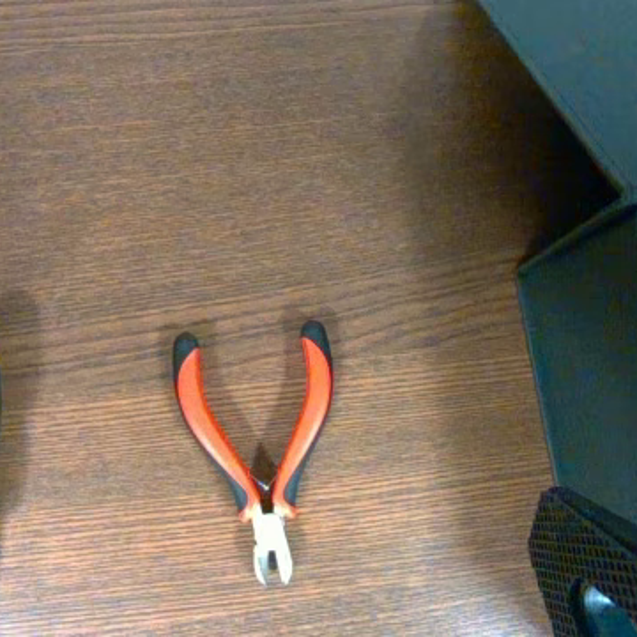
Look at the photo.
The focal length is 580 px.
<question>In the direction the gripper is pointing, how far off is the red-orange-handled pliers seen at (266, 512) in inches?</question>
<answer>4 inches</answer>
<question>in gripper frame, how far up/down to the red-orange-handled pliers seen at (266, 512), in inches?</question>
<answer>down by 4 inches</answer>
